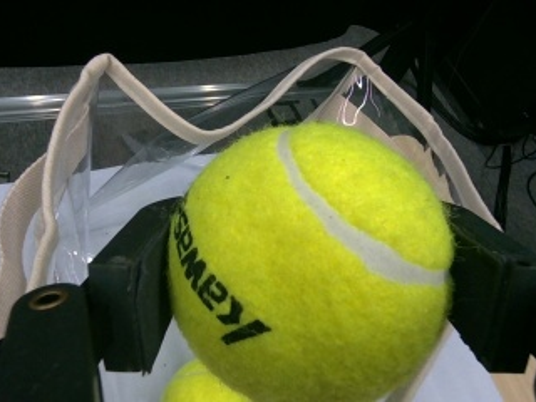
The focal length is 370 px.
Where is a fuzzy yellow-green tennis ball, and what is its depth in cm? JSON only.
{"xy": [312, 243], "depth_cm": 6.4}
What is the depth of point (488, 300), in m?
0.072
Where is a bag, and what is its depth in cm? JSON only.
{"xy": [56, 237], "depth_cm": 12.6}
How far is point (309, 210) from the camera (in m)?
0.065
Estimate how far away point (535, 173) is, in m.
1.455
